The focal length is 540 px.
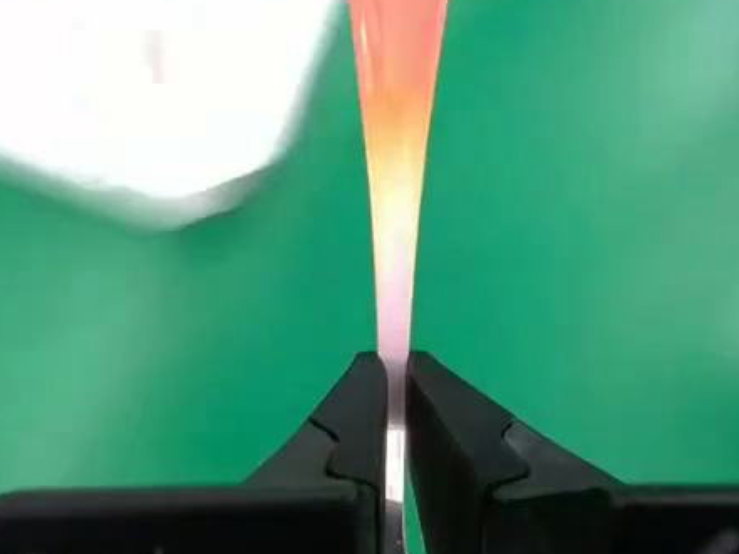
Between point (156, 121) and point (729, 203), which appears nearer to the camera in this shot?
point (156, 121)

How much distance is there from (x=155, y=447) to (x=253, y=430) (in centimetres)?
4.4

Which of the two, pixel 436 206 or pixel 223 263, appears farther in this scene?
pixel 436 206

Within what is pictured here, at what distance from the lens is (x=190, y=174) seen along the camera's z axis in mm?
254

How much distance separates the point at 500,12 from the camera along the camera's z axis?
33.0 centimetres

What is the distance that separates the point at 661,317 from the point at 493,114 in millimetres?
154

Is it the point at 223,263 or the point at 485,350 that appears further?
the point at 485,350

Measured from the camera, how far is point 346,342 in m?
0.267

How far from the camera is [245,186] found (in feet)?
0.869

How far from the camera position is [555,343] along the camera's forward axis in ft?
0.985

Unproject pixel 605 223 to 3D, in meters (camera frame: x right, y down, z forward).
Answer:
(0.138, -0.031, 0.325)

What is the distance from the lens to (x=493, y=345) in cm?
29.0

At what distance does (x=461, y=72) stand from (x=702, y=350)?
0.217m

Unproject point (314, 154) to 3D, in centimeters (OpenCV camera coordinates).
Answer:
(-2.9, -6.3, 27.9)

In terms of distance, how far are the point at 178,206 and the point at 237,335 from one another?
6.7 centimetres

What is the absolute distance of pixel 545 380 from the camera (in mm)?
295

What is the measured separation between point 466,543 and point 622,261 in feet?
0.961

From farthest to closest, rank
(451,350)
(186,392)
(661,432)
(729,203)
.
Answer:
(729,203) → (661,432) → (451,350) → (186,392)

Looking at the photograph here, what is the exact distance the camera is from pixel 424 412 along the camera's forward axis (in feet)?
0.274

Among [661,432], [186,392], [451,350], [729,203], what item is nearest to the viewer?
[186,392]

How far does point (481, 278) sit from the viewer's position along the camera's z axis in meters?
0.294

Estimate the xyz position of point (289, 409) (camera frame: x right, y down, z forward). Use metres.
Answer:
(-0.038, 0.062, 0.253)

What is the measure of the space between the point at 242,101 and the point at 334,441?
0.228 meters
